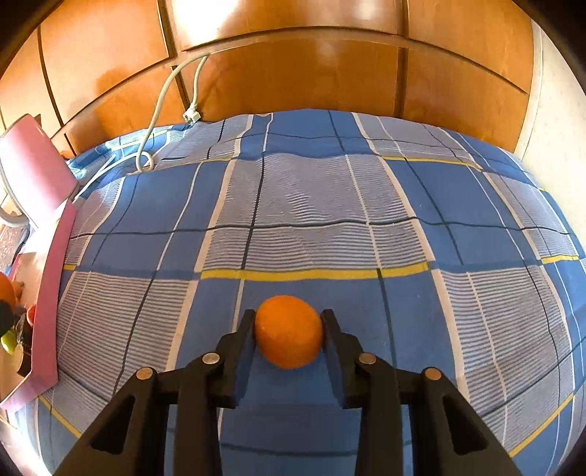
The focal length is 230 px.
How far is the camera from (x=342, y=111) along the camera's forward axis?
300 mm

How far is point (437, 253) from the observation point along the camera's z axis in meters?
0.14

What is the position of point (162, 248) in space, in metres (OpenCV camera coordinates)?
(-0.111, -0.006, 0.175)

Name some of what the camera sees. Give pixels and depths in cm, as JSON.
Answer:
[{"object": "smaller orange fruit", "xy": [288, 331], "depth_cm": 9.6}]

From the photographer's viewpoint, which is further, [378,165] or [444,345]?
[378,165]

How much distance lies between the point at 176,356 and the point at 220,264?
0.07 m

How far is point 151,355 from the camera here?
11.5 centimetres

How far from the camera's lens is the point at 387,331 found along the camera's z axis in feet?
0.38

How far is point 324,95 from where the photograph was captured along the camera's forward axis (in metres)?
0.31

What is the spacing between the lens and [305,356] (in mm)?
97

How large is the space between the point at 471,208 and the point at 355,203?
0.13 m

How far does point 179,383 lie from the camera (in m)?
0.07

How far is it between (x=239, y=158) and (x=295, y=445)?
26.7cm

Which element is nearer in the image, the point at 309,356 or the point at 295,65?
the point at 309,356

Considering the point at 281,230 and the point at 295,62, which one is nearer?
the point at 281,230

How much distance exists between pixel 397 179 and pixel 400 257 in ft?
0.33

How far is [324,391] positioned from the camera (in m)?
0.10

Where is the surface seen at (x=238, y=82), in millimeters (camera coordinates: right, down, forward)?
(-84, -291, 291)
